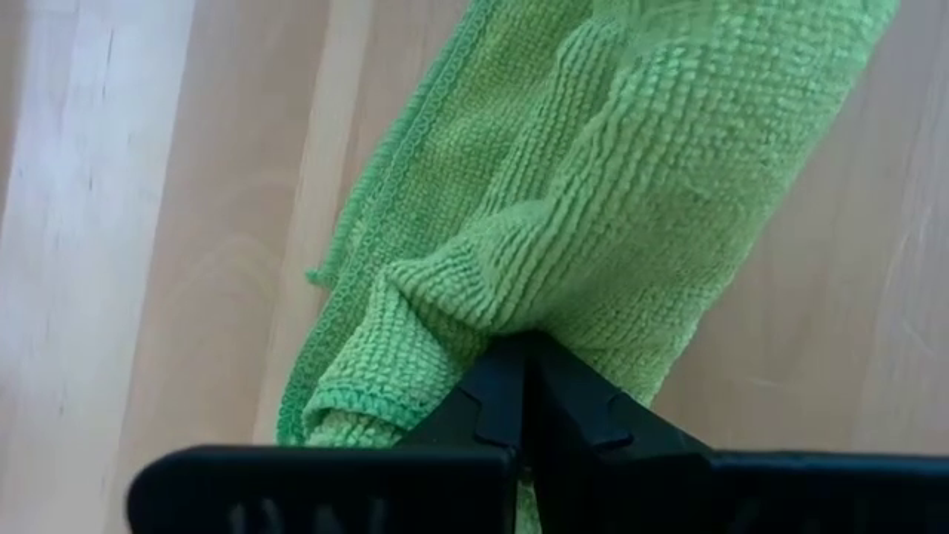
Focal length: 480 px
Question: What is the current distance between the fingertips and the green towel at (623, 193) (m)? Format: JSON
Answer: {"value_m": 0.046}

